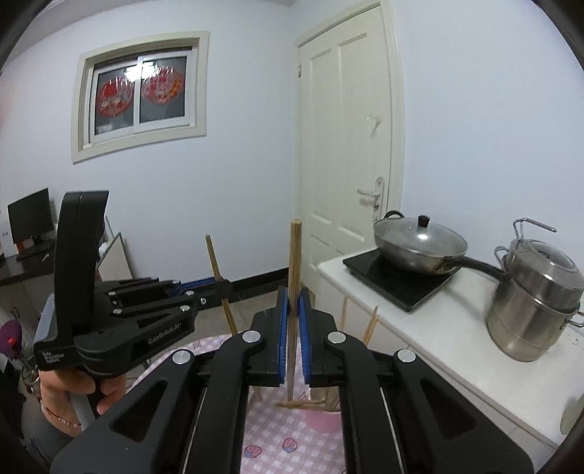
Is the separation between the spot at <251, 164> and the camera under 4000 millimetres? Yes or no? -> Yes.
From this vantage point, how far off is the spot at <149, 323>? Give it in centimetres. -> It's 11.4 centimetres away.
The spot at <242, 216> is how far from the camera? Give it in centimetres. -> The spot at <242, 216> sits about 169.8 centimetres away.
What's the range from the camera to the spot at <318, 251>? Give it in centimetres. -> 168.1 centimetres from the camera.
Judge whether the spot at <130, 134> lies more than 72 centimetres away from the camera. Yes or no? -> Yes.
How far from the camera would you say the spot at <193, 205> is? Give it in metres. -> That's 1.504 metres.
